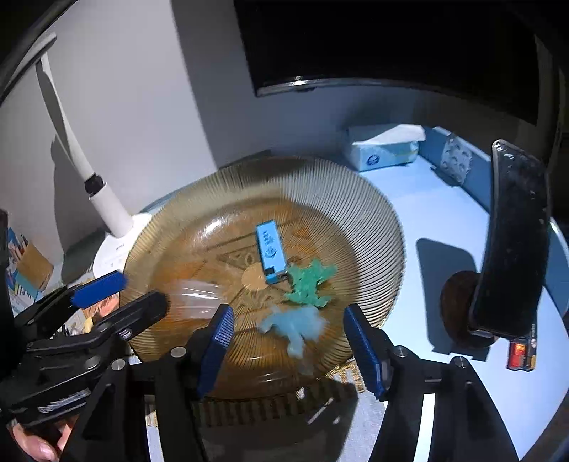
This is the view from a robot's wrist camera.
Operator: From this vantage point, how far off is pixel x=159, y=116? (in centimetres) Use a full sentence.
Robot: The camera sees pixel x=159, y=116 at a depth of 26.5 centimetres.
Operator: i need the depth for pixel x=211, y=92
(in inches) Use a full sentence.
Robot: Pixel x=211, y=92 has a depth from the camera of 10.5 inches.
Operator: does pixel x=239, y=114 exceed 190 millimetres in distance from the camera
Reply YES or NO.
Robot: YES
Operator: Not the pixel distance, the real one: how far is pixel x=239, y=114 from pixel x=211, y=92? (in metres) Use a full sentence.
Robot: Pixel x=239, y=114 and pixel x=211, y=92 are 0.064 metres apart.
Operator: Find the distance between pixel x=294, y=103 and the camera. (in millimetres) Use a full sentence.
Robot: The camera is separated from pixel x=294, y=103 by 312 millimetres.
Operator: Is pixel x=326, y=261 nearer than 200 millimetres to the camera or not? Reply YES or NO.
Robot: NO
